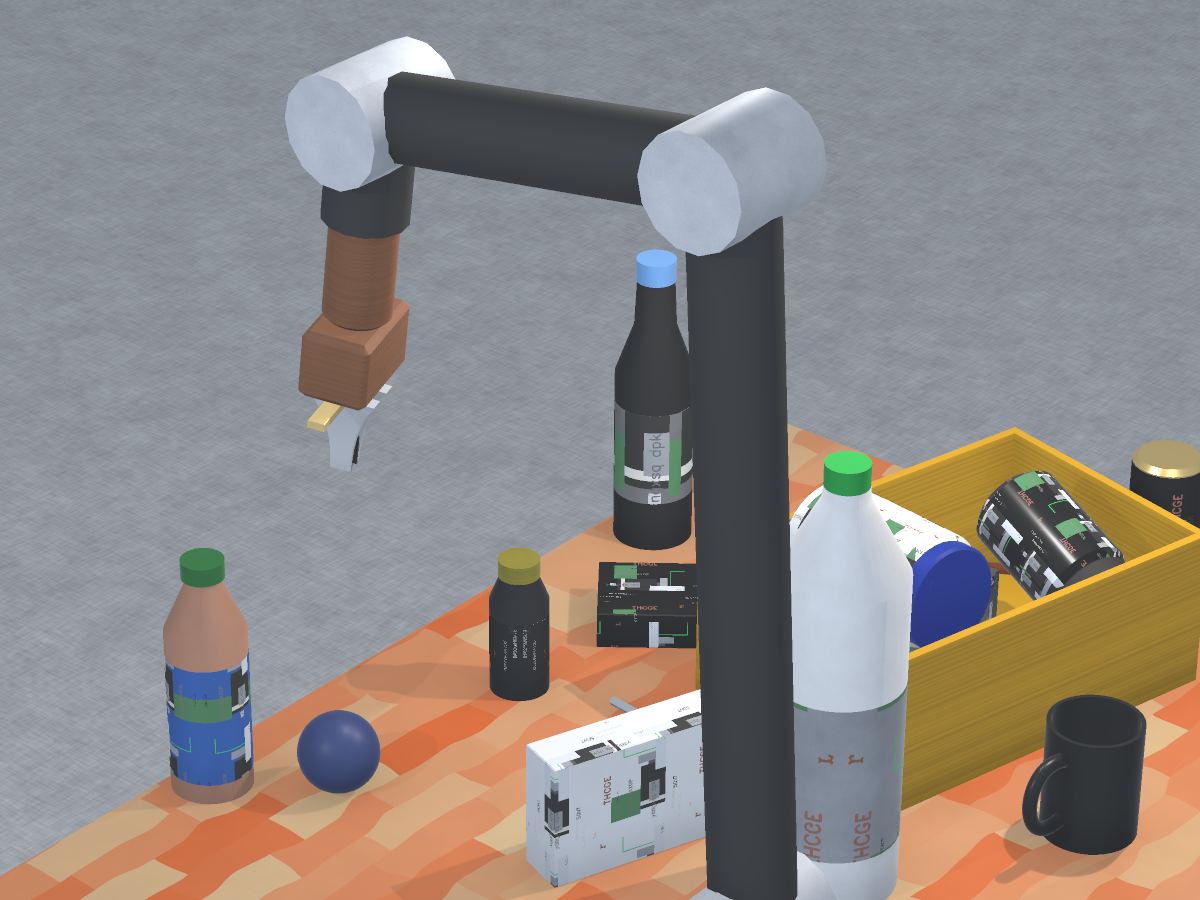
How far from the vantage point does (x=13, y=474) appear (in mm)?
4417

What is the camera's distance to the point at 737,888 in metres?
2.288

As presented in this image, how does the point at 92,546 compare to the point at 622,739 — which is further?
the point at 92,546

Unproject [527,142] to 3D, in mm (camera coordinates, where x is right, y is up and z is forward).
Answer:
(-41, 174, 2172)

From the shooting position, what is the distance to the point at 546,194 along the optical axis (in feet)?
16.749

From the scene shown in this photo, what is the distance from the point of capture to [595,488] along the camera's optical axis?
14.428 feet

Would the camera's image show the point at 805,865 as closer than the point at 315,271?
Yes

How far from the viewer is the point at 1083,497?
9.159 feet

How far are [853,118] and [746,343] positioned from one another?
127.61 inches

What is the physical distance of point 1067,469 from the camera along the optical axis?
279.7 cm

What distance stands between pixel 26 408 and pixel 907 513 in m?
2.106

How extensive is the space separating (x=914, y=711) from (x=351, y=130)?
60.6 cm

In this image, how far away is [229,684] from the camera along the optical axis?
8.436ft

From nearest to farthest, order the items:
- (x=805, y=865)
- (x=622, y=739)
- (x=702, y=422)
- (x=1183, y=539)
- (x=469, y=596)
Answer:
(x=702, y=422)
(x=805, y=865)
(x=622, y=739)
(x=1183, y=539)
(x=469, y=596)

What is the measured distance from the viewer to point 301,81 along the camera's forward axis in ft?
7.406

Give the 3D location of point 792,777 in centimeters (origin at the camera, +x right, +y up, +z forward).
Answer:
(11.4, -19.3, 227.1)

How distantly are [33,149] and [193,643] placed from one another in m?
2.769
